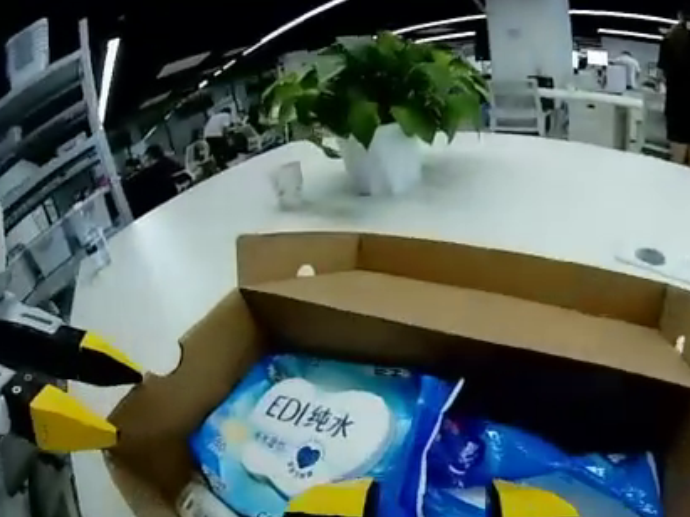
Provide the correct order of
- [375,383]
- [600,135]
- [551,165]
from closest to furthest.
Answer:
1. [375,383]
2. [551,165]
3. [600,135]

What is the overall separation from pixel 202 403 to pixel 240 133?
567.6 centimetres

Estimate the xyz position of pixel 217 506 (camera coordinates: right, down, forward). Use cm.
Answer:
(-8.6, 13.8, 16.4)

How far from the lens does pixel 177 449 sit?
0.201 m

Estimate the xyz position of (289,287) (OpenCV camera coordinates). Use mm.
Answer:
(-41, 20, 257)

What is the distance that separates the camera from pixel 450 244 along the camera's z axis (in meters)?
0.308

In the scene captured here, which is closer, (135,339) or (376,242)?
(376,242)

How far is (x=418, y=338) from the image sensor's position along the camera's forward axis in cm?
17.1

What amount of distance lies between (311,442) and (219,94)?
21.467 feet

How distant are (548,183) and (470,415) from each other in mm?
524

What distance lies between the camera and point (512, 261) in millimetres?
273

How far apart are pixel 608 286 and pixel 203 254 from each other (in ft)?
2.011

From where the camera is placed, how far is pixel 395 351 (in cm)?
18.5

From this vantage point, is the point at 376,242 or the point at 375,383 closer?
the point at 375,383

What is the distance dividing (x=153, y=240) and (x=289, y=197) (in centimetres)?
44.4

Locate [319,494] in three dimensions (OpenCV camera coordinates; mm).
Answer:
(-10, 65, 84)

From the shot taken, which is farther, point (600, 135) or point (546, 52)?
point (546, 52)

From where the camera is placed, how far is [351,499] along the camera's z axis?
3.18 inches

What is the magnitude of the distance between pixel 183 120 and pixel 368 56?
6121mm

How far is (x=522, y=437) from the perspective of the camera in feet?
0.420

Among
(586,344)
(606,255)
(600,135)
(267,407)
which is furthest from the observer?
(600,135)

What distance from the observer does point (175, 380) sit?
0.211 m

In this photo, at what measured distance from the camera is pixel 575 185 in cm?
51.4
